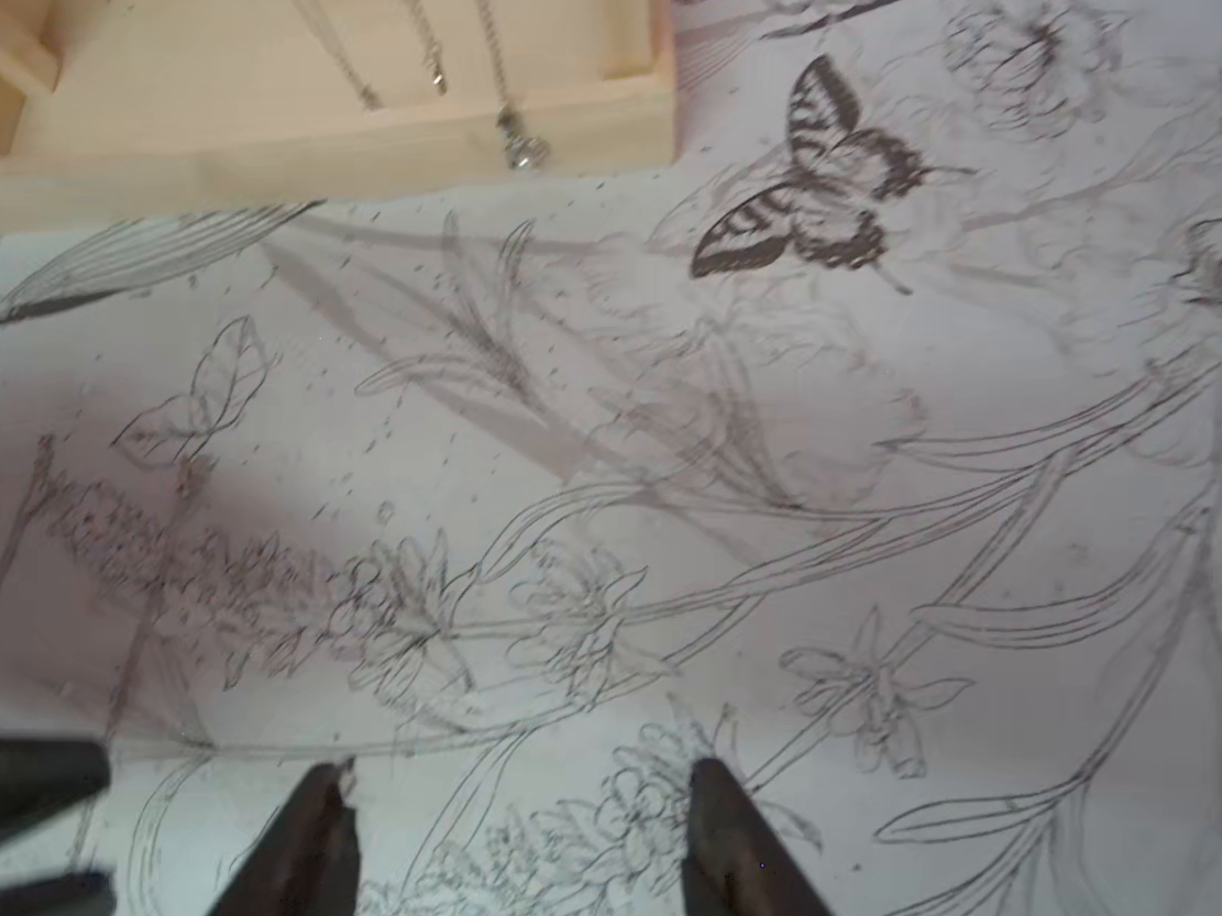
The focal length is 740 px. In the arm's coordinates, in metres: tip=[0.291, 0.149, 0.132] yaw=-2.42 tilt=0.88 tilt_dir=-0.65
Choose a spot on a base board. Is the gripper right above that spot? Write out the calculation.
Base board: pixel (274, 36)
Going straight down, the gripper lands at: (618, 758)
Error right in the image ≈ -0.137 m
Error up in the image ≈ 0.268 m
Image right, in the arm's axes = (cos(yaw), sin(yaw)) = (cos(-2.42), sin(-2.42)) = (-0.751, -0.661)
Image up, in the arm's axes = (-sin(yaw), cos(yaw)) = (0.661, -0.751)
Move = error right * image right + error up * image up = -0.137 * (-0.751, -0.661) + 0.268 * (0.661, -0.751) = (0.280, -0.111) m
New position = tip + move = (0.291, 0.149) + (0.280, -0.111) = (0.571, 0.038) m
Length of the move = sqrt(0.280^2 + (-0.111)^2) = 0.301 m
Lined up (within 0.02 m)? 0.301 >= 0.02, so no
